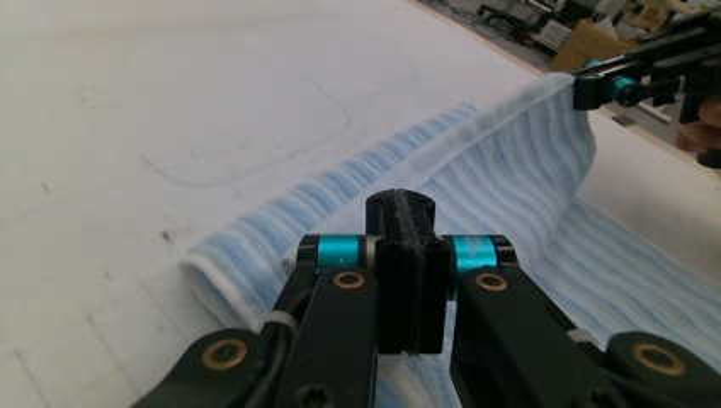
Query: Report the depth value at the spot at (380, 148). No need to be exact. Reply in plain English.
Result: Around 26 cm.
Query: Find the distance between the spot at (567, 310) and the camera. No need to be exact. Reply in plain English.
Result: Looks like 20 cm.
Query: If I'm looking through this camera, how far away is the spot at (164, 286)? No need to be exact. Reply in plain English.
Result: About 15 cm from the camera.
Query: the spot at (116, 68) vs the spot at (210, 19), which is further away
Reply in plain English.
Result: The spot at (210, 19) is further away.
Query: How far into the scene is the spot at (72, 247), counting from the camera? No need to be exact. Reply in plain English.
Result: Somewhere near 15 cm.
